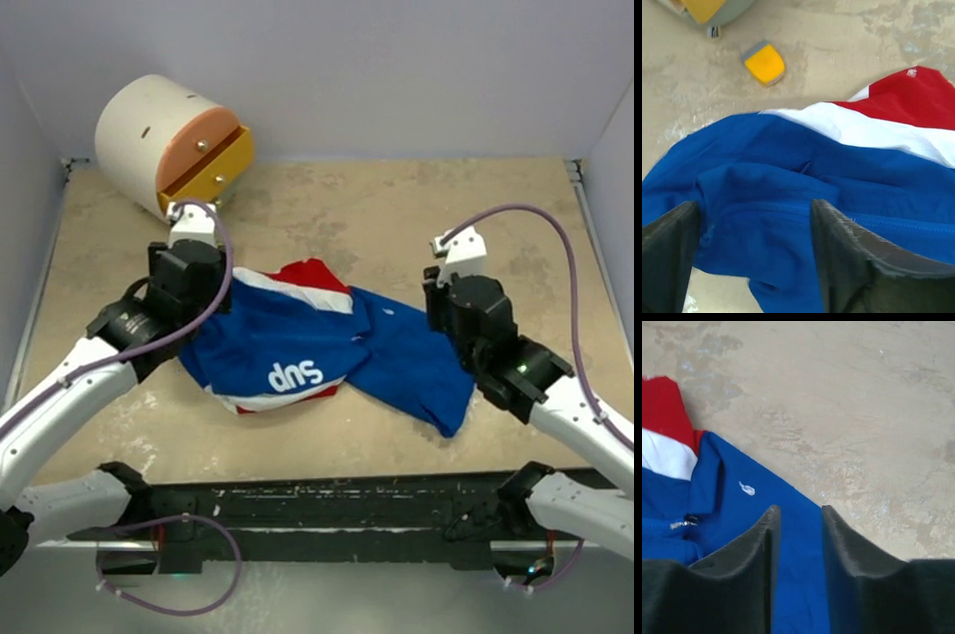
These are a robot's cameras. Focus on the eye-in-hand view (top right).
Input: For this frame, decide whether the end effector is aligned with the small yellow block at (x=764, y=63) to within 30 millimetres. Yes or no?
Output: no
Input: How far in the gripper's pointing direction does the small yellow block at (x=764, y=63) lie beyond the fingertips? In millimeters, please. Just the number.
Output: 254
